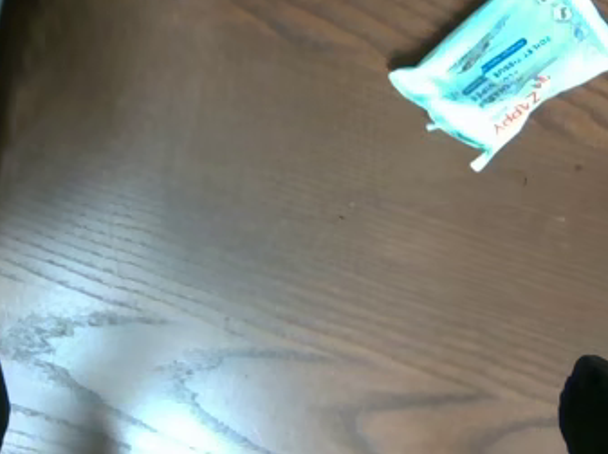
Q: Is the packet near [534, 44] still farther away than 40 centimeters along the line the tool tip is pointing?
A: No.
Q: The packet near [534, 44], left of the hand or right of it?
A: Right.
